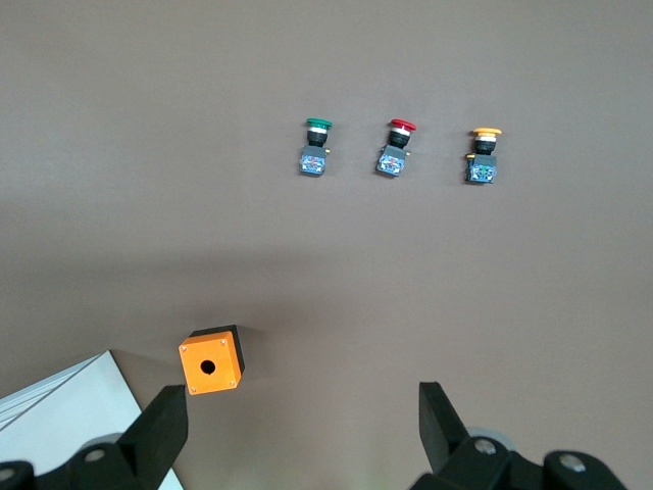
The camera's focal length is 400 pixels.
- the orange box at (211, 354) side relative to gripper (left/right): Left
- the orange box distance along gripper axis: 39 centimeters
